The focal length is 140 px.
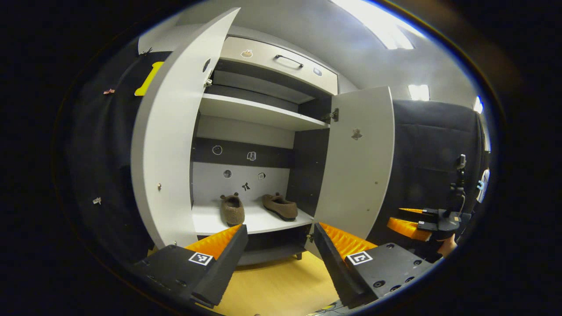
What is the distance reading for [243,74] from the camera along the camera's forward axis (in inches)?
16.49

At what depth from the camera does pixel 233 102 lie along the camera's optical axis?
359 millimetres

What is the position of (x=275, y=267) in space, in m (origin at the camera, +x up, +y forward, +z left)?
(-0.594, 0.506, 0.027)

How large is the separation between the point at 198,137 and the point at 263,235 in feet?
2.048

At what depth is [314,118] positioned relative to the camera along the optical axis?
60.1 centimetres

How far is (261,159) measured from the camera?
669 mm

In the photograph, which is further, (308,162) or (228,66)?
(308,162)

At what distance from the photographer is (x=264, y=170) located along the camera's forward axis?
68.2 centimetres

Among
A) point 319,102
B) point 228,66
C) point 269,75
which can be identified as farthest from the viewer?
point 319,102

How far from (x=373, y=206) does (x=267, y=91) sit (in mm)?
673

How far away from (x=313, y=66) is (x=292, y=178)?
2.010 feet

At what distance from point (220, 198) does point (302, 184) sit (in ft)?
1.305

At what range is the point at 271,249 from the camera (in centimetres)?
52.4

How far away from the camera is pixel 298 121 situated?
510 millimetres

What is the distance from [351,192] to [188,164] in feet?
1.564

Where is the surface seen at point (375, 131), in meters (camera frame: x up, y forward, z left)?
(0.100, 0.343, -0.280)

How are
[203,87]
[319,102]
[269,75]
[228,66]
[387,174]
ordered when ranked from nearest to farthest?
[203,87], [387,174], [228,66], [269,75], [319,102]

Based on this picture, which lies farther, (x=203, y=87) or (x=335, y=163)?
(x=335, y=163)

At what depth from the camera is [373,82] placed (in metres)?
1.853

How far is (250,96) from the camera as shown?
602 millimetres

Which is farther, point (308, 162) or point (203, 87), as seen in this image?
point (308, 162)

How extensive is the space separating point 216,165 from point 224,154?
0.225 ft

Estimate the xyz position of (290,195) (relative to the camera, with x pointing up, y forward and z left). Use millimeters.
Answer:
(-202, 711, -50)
